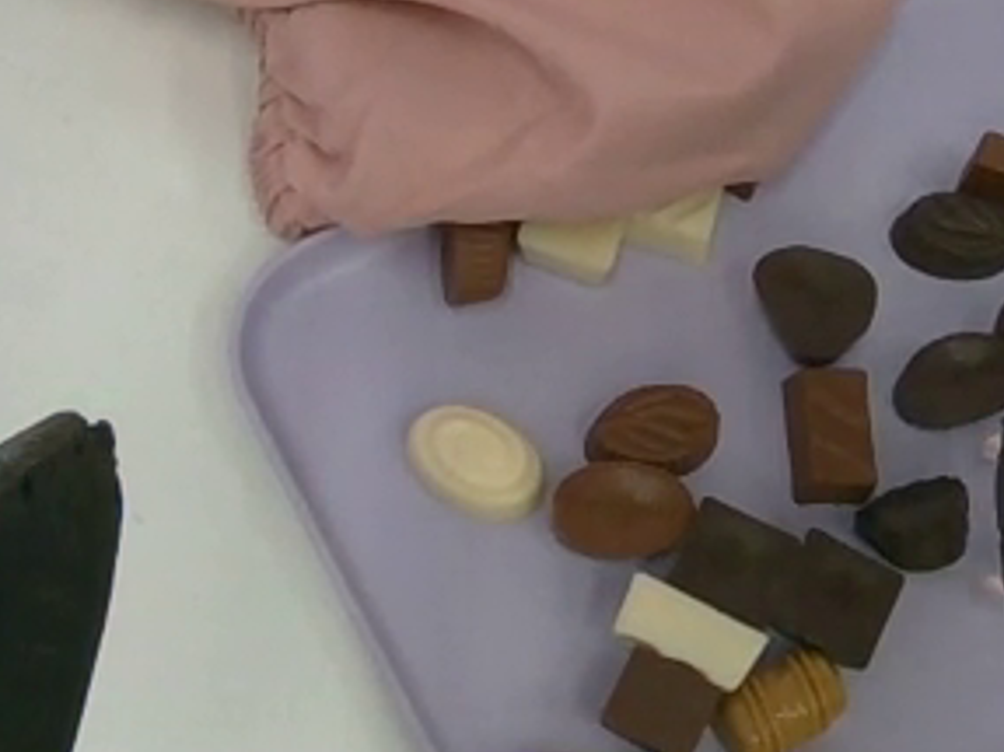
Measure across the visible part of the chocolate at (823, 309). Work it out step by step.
Actual size ≈ 3.4 cm
Endpoints: (767, 253), (856, 342)
Apparent size = √((856 - 767)² + (342 - 253)²) = 126 px
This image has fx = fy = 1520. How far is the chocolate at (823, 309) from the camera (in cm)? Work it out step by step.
Depth = focal length × actual size / apparent size = 1520 × 3.4 / 126 = 41.0 cm
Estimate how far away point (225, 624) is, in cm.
37.9
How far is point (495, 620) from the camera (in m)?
0.383
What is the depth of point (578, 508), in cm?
38.0
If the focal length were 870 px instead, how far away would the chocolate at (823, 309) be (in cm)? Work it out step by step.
Depth = focal length × actual size / apparent size = 870 × 3.4 / 126 = 23.5 cm
